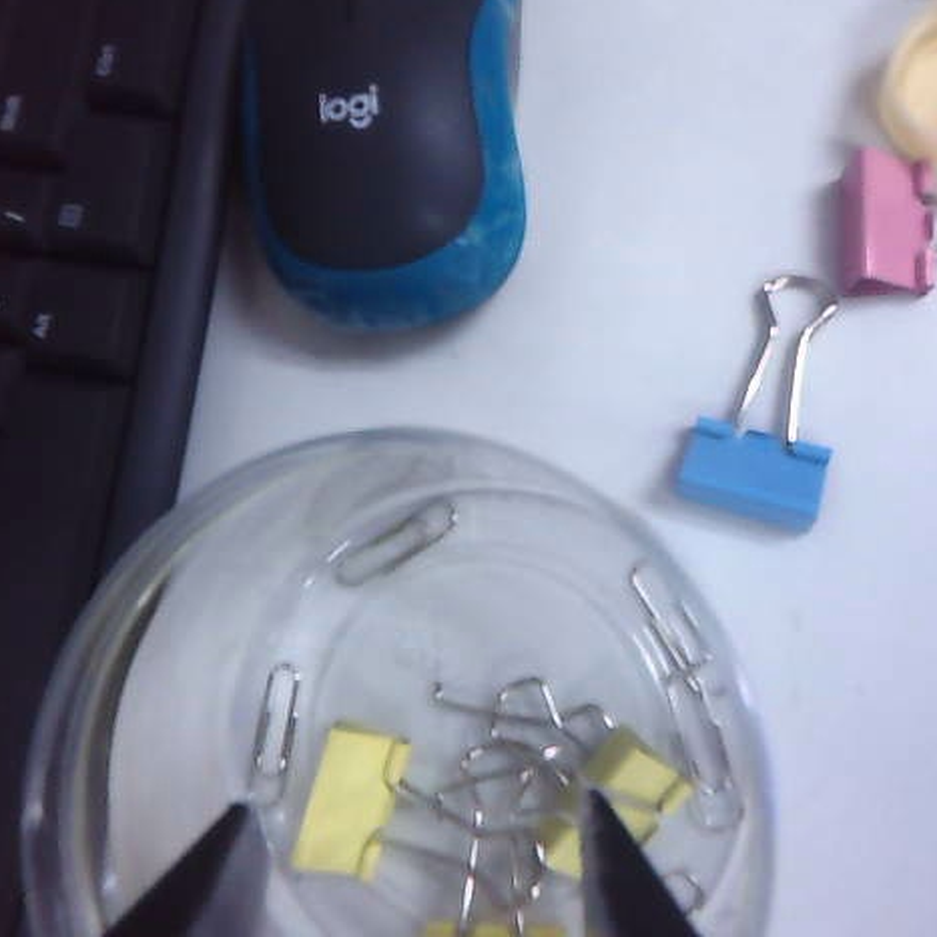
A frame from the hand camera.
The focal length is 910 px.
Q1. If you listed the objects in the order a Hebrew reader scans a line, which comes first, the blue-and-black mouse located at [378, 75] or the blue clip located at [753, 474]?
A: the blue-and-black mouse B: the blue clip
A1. B: the blue clip

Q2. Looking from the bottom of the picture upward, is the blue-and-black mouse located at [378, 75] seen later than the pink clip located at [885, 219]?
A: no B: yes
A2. B: yes

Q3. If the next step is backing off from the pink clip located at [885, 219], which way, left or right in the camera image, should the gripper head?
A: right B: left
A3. B: left

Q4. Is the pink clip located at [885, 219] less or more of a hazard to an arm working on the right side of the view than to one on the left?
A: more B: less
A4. A: more

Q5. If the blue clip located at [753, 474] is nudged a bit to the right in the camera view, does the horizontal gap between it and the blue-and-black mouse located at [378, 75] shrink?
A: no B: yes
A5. A: no

